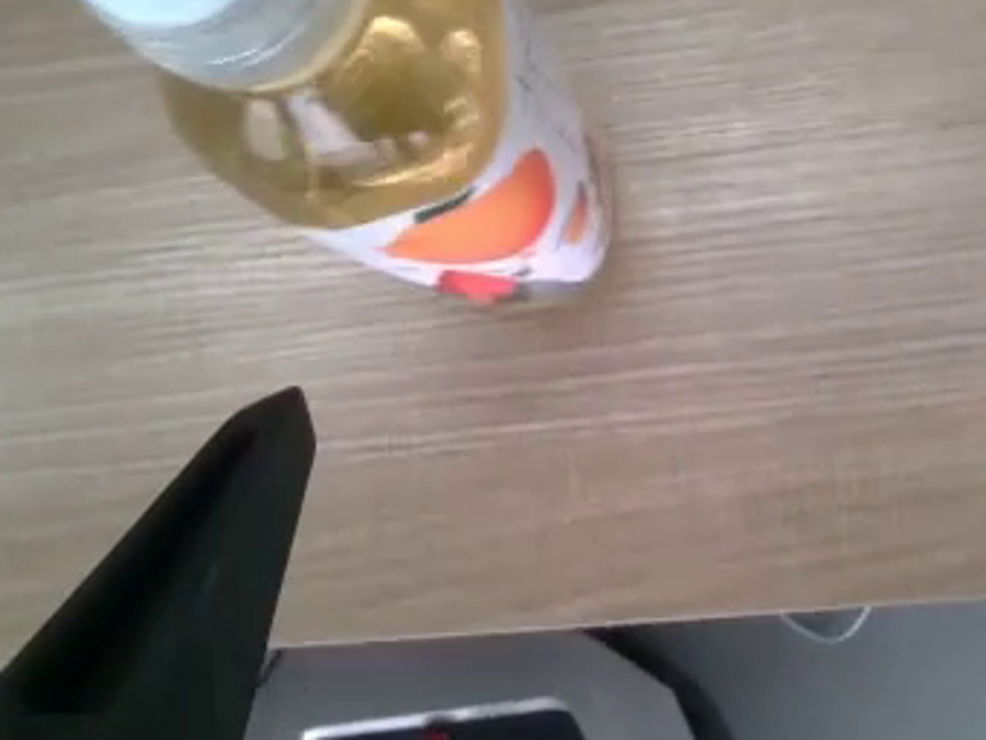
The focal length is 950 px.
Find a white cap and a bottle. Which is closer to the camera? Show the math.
White cap: pixel (230, 13), depth ≈ 12.8 cm
Bottle: pixel (363, 91), depth ≈ 15.3 cm
Compare the depths: 12.8 < 15.3
Closer to the camera: white cap
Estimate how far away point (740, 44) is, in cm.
27.4
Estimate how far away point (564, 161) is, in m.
0.21
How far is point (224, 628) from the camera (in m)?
0.09
